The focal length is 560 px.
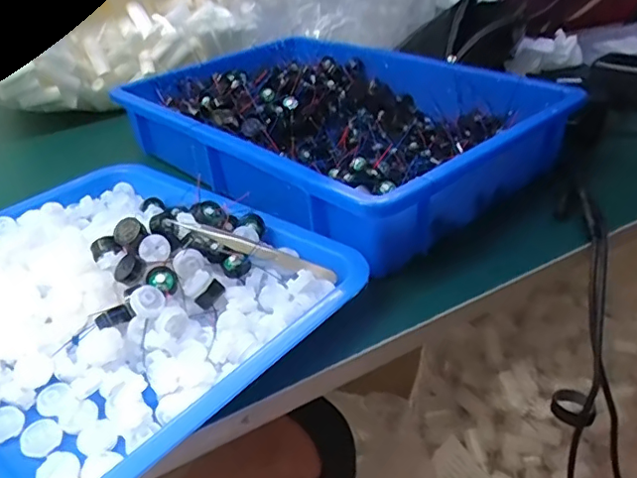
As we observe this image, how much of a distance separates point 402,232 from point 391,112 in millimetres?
255

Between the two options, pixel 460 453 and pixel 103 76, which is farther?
pixel 103 76

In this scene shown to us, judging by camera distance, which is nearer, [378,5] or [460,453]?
[460,453]

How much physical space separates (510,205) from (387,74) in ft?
0.79

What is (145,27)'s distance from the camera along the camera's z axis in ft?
2.31

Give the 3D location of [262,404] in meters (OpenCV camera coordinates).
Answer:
(-0.034, 0.099, 0.333)

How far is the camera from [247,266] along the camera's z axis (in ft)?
1.31

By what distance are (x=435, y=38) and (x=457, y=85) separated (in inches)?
6.05

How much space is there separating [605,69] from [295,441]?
527 mm

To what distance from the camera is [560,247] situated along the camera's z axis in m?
0.42

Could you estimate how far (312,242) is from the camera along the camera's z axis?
0.41 meters

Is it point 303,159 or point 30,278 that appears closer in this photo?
point 30,278

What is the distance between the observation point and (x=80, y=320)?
0.36 meters

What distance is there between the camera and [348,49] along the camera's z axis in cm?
68.4

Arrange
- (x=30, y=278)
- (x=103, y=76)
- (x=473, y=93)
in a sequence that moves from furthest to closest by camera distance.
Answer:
(x=103, y=76) → (x=473, y=93) → (x=30, y=278)

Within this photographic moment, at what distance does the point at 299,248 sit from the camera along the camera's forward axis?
41.6 cm

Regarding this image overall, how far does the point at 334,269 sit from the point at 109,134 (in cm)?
61.8

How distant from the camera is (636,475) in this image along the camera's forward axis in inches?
23.78

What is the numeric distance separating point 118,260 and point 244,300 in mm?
94

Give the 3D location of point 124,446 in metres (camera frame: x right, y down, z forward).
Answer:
(-0.104, 0.112, 0.298)

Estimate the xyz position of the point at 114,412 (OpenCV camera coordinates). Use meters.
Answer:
(-0.116, 0.099, 0.316)

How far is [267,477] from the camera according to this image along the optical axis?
0.51 meters

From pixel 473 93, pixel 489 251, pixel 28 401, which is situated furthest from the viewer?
pixel 473 93
